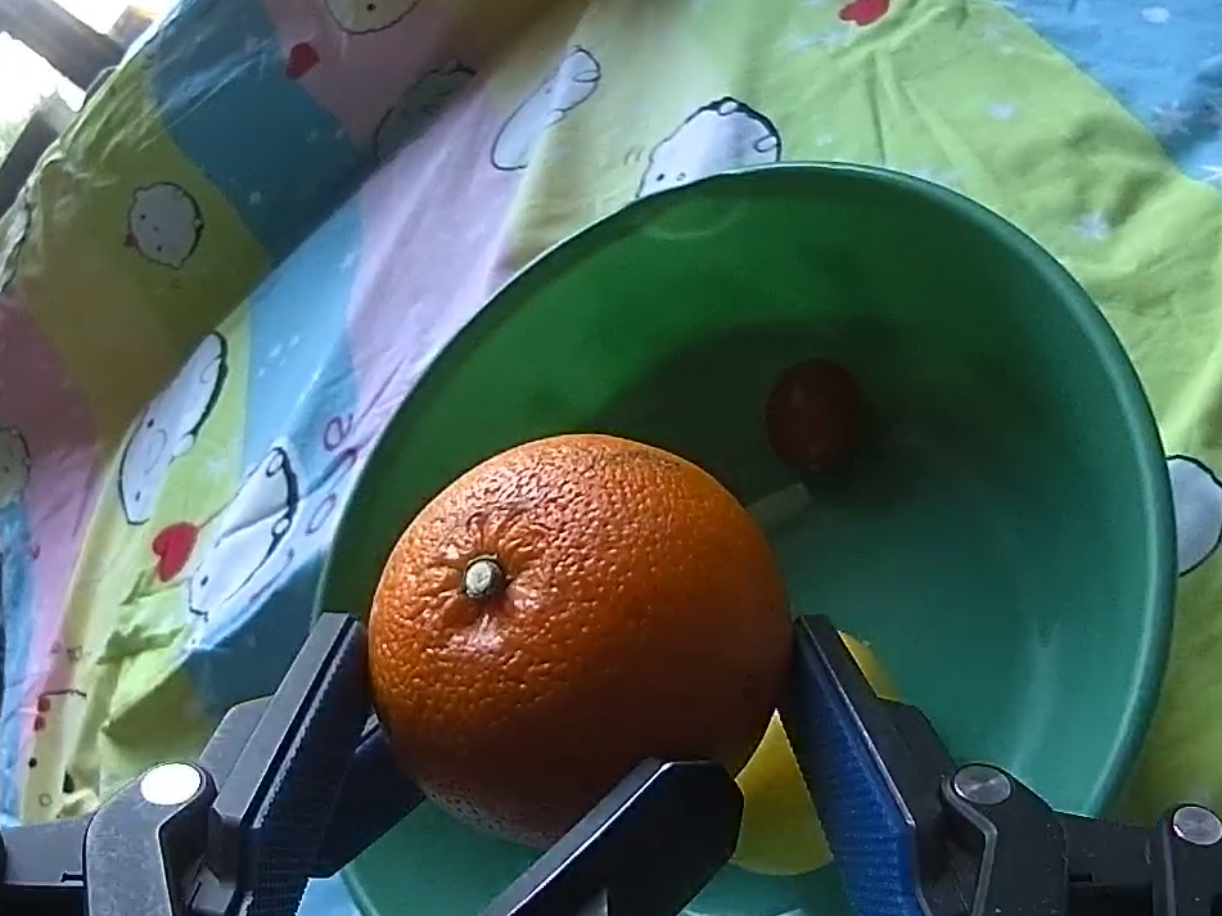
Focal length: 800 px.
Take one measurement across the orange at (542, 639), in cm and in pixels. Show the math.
True span ~ 5.6 cm
Edge pixels: (375, 702), (771, 555)
Span in pixels = sqrt((771 - 375)**2 + (702 - 555)**2) = 422 px
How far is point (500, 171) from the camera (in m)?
0.409
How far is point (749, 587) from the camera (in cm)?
9.8
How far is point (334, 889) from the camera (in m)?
0.262
